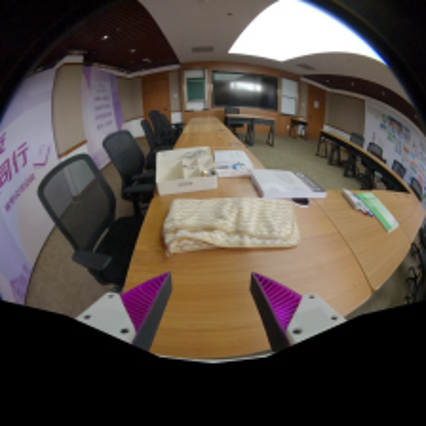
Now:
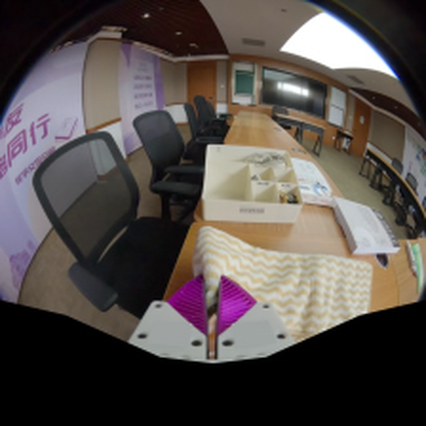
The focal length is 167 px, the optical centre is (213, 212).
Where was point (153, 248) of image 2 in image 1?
[131, 236]
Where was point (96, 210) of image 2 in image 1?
[85, 213]
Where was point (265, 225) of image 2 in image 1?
[196, 192]
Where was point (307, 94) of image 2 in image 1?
[259, 89]
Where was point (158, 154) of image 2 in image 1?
[125, 167]
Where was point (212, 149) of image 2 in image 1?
[160, 155]
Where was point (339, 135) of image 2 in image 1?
[293, 124]
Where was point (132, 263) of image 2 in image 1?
[117, 249]
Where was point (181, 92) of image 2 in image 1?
[137, 106]
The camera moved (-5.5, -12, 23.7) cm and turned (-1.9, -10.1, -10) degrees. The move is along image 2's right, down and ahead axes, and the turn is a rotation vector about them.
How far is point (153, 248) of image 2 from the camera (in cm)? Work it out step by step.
Match in image 1: (131, 236)
Lens distortion: too large to triangulate
Depth by eye ≈ 68.0 cm
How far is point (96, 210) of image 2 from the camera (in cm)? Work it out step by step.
Match in image 1: (85, 213)
Lens distortion: too large to triangulate
Depth by eye ≈ 57.1 cm
